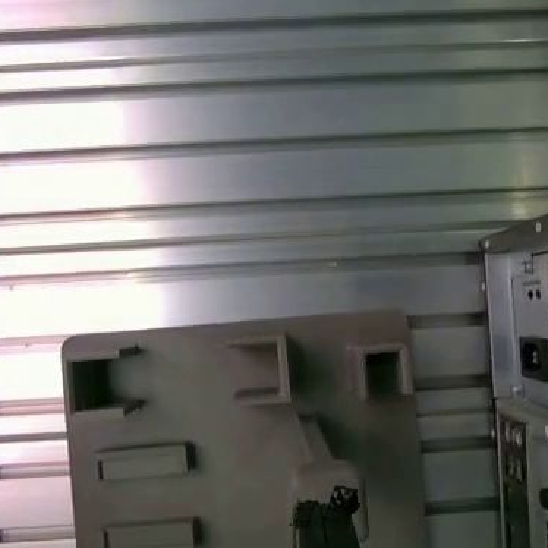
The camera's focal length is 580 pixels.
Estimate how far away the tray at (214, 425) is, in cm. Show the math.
Real size ≈ 21.8 cm
Opposite edges: (71, 473), (420, 443)
Apparent size = √((420 − 71)² + (473 − 443)²) = 350 px
Distance = focal length × real size / apparent size = 580 × 21.8 / 350 = 36.1 cm
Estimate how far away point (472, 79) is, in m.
0.378
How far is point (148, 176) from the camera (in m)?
0.372
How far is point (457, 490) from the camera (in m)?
0.370
